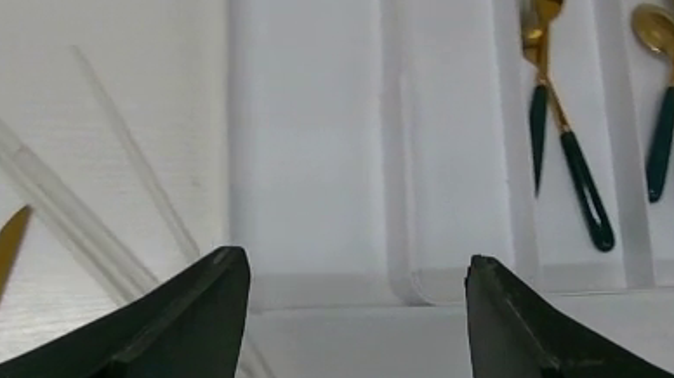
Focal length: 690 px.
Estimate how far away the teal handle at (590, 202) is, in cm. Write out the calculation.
Actual span ≈ 8.2 cm
Endpoints: (565, 133), (608, 250)
Apparent span = √((608 − 565)² + (250 − 133)²) = 125 px
Depth = focal length × actual span ÷ apparent span = 690 × 8.2 ÷ 125 = 45.3 cm
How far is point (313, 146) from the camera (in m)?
0.423
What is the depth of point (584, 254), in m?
0.451
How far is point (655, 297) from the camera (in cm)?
46.6
